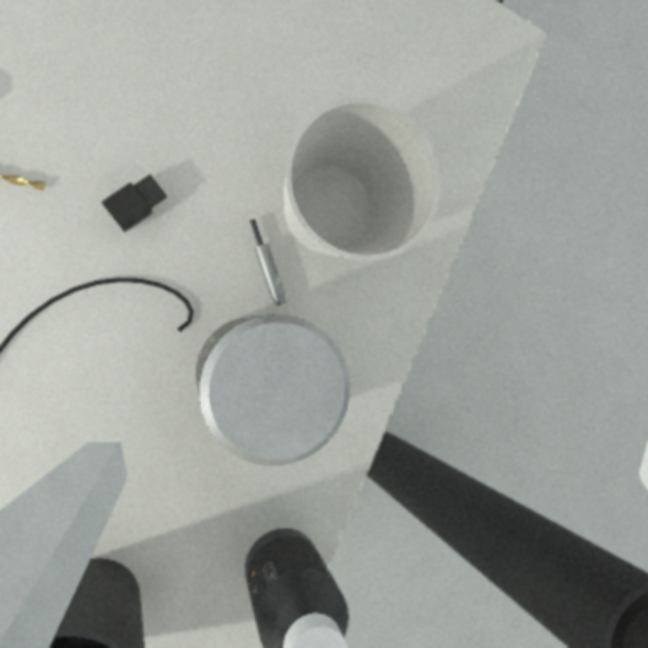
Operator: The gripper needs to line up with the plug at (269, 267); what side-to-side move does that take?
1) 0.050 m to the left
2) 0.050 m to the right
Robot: 1) 0.050 m to the left
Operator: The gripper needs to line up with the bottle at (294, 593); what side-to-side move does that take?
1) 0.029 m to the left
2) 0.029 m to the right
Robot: 1) 0.029 m to the left
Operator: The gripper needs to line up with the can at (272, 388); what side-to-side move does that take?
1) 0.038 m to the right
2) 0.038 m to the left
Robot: 2) 0.038 m to the left
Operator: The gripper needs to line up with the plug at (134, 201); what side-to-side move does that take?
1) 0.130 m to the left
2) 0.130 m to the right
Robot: 1) 0.130 m to the left
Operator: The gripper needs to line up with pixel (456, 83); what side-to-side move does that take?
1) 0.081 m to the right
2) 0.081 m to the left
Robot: 1) 0.081 m to the right
